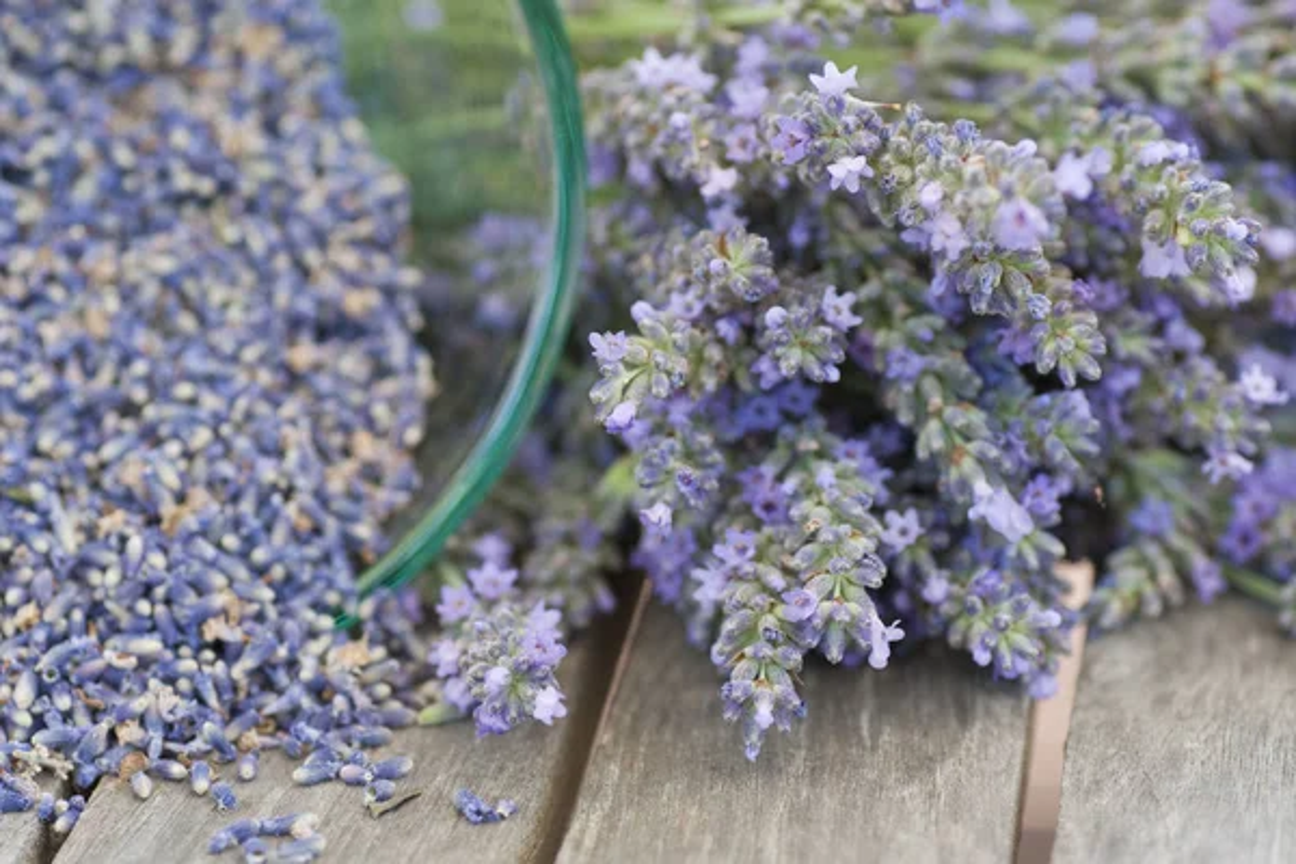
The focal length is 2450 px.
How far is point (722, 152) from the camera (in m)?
0.355
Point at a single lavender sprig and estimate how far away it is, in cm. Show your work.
Pixel: (953, 210)
Endpoints: (802, 93), (1104, 344)
Size in pixels = √((1104 - 802)² + (344 - 93)²) = 393 px
True size ≈ 5.2 cm
Depth = focal length × true size / size in pixels = 2450 × 5.2 / 393 = 32.4 cm
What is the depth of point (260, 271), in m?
0.392
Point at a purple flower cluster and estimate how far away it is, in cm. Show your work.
Pixel: (497, 651)
Endpoints: (471, 569), (519, 722)
Size in pixels = √((519 - 471)² + (722 - 569)²) = 160 px
True size ≈ 2.2 cm
Depth = focal length × true size / size in pixels = 2450 × 2.2 / 160 = 33.7 cm
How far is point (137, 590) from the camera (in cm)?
34.4
